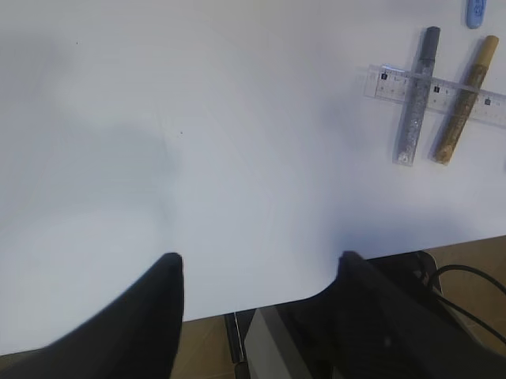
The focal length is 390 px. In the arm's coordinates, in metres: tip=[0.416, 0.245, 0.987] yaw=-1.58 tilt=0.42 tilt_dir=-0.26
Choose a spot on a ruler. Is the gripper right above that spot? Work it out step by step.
Ruler: pixel (387, 83)
Going straight down, the gripper lands at: (229, 221)
Offset right in the image ≈ 0.144 m
Offset up in the image ≈ 0.126 m
Image right, in the arm's axes = (cos(yaw), sin(yaw)) = (cos(-1.58), sin(-1.58)) = (-0.009, -1.000)
Image up, in the arm's axes = (-sin(yaw), cos(yaw)) = (1.000, -0.009)
Move = offset right × image right + offset up × image up = 0.144 × (-0.009, -1.000) + 0.126 × (1.000, -0.009) = (0.125, -0.145) m
Target = tip + move = (0.416, 0.245) + (0.125, -0.145) = (0.541, 0.100) m
Length of the move = √(0.125² + (-0.145)²) = 0.191 m
Lined up (within 0.02 m)? 0.191 ≥ 0.02, so no
